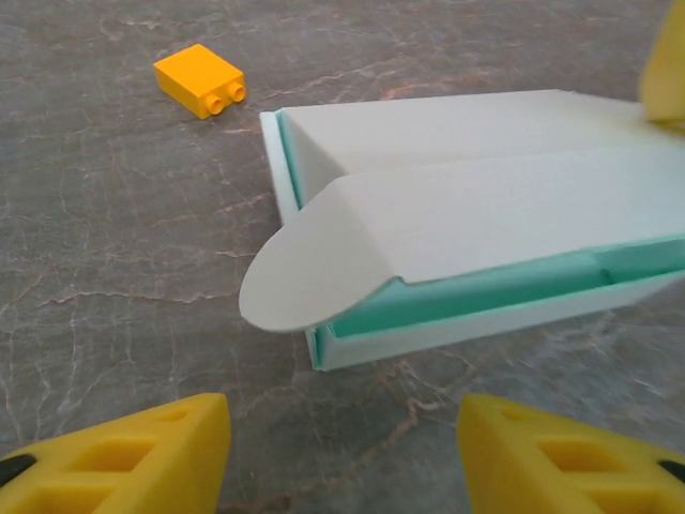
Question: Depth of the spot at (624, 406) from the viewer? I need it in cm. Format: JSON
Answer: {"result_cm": 16.6}

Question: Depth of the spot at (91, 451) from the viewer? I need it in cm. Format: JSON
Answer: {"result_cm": 6.8}

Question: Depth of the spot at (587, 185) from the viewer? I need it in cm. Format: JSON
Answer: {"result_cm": 9.4}

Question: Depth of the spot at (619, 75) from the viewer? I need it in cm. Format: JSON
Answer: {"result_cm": 30.1}

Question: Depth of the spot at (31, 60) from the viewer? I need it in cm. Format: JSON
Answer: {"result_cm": 24.3}

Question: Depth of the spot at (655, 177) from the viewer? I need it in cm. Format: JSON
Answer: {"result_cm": 10.0}

